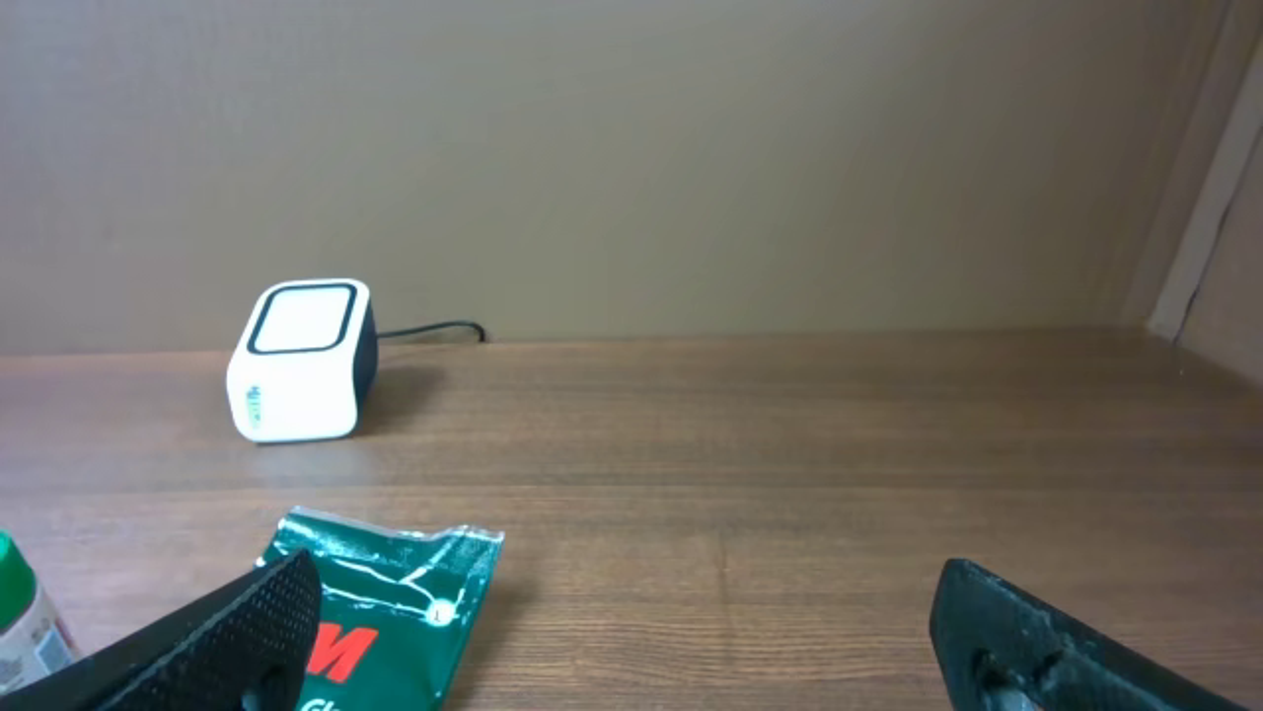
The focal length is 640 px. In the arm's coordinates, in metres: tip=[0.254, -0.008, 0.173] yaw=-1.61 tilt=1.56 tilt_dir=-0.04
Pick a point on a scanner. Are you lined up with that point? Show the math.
Scanner: pixel (302, 360)
Going straight down, the gripper lands: below the image
Gap right in the image ≈ -0.237 m
Gap up in the image ≈ 0.341 m
Image right, in the arm's axes = (cos(yaw), sin(yaw)) = (cos(-1.61), sin(-1.61)) = (-0.039, -0.999)
Image up, in the arm's axes = (-sin(yaw), cos(yaw)) = (0.999, -0.039)
Move = gap right × image right + gap up × image up = -0.237 × (-0.039, -0.999) + 0.341 × (0.999, -0.039) = (0.350, 0.223) m
Target = tip + move = (0.254, -0.008) + (0.350, 0.223) = (0.604, 0.215) m
Length of the move = √(0.350² + 0.223²) = 0.415 m
Lined up (within 0.02 m)? 0.415 ≥ 0.02, so no
